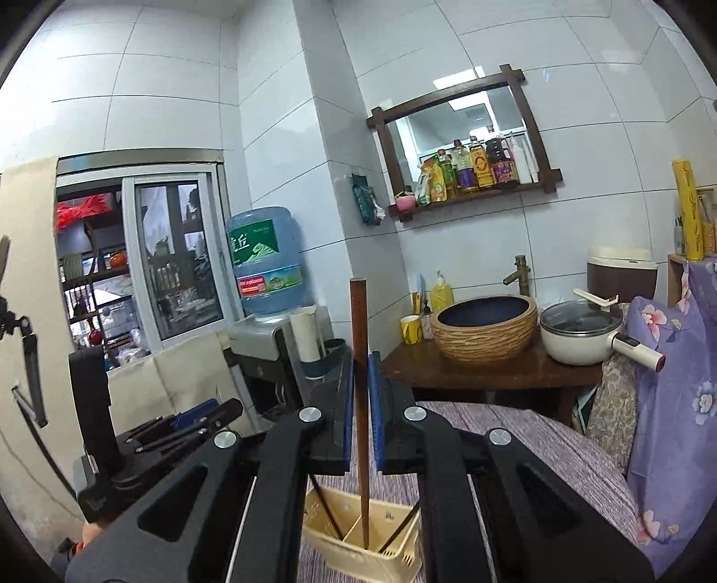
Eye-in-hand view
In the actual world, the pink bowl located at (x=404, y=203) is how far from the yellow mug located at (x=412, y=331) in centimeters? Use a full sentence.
Between the pink bowl located at (x=404, y=203) and the yellow mug located at (x=412, y=331), the distance is 53.9 centimeters.
